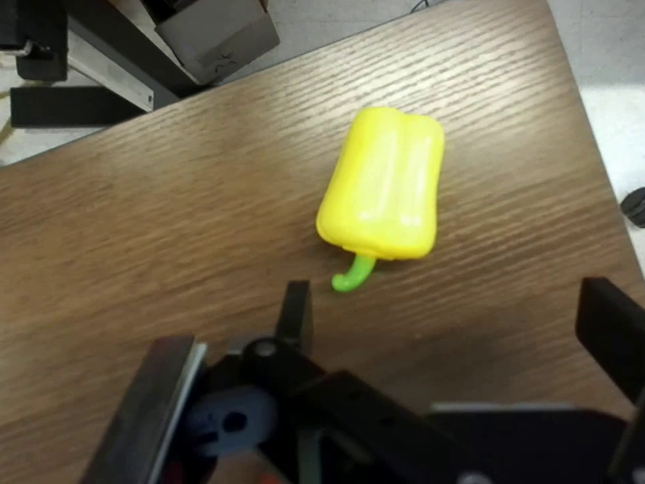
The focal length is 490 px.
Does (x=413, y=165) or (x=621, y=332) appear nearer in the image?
(x=621, y=332)

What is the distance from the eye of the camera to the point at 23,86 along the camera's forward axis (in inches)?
35.49

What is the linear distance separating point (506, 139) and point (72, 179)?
201mm

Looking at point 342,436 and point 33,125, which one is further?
point 33,125

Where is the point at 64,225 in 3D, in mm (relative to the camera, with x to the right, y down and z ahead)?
(-118, -8, 239)

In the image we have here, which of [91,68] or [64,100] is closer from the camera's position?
[91,68]

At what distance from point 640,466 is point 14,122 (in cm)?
103.4

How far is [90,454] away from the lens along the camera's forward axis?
0.242 meters

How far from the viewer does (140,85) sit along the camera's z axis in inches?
14.93

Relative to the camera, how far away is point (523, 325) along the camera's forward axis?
0.744 ft

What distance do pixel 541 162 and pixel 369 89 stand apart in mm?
87

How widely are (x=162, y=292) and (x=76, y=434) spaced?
0.079 meters

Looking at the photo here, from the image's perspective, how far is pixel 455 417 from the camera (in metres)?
0.092

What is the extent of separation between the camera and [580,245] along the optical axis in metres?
0.224

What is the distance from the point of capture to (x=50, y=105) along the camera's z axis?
2.915 feet

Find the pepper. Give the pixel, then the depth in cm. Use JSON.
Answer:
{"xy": [383, 185], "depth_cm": 19.3}

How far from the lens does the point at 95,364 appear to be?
9.47 inches

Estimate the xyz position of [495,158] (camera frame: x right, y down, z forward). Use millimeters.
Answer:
(81, -39, 224)
